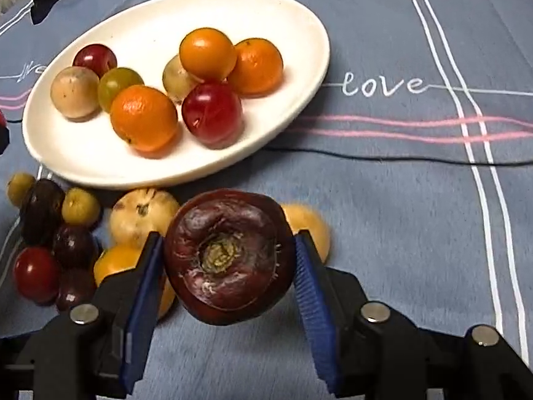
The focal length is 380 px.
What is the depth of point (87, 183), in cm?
21.3
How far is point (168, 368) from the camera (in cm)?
15.9
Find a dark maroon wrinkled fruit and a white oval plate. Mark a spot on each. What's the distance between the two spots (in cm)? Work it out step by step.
Dark maroon wrinkled fruit: pixel (228, 242), depth ~ 10.8 cm
White oval plate: pixel (84, 153), depth ~ 27.3 cm
Gap across the image ~ 11.3 cm
Depth gap = 27.3 - 10.8 = 16.5 cm
Straight-line distance = sqrt(gap across the image**2 + depth gap**2) = sqrt(11.3**2 + 16.5**2) = 20.0 cm
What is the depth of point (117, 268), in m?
0.168
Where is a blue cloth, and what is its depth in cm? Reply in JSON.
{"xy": [228, 392], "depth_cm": 14.7}
